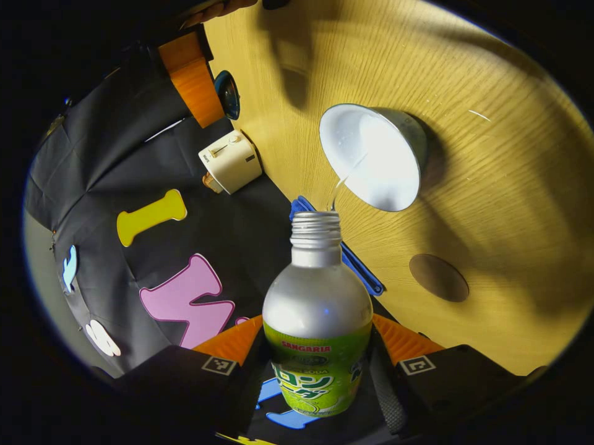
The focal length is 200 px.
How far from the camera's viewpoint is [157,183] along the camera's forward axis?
586mm

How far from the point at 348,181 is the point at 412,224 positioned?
11.9 centimetres

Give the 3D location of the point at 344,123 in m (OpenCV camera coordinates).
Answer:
(0.032, -0.080, 0.120)

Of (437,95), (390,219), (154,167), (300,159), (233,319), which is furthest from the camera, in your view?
(154,167)

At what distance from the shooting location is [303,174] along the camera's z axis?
40.0 cm

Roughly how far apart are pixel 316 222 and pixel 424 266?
23.5cm

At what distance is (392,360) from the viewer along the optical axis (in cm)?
6.5

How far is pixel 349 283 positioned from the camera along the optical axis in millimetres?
95

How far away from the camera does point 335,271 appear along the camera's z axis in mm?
97

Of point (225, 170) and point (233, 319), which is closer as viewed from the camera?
point (233, 319)

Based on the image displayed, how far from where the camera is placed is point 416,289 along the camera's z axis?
0.311 metres

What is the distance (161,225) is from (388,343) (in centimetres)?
68.3

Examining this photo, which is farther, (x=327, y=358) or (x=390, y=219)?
(x=390, y=219)

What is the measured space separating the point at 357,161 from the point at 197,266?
1.650ft

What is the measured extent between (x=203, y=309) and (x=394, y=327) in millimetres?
468

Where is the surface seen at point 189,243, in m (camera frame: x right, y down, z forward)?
(-0.320, 0.069, 0.518)

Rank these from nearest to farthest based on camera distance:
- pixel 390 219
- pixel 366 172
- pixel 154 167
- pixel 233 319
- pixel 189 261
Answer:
pixel 366 172 < pixel 390 219 < pixel 233 319 < pixel 189 261 < pixel 154 167

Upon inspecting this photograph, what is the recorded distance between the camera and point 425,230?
19.4 cm

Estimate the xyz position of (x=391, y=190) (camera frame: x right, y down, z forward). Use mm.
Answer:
(66, -26, 126)

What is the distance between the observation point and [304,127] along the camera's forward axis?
0.848ft

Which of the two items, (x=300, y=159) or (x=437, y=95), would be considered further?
(x=300, y=159)

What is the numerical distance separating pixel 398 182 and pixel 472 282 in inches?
7.56

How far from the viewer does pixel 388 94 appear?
111mm
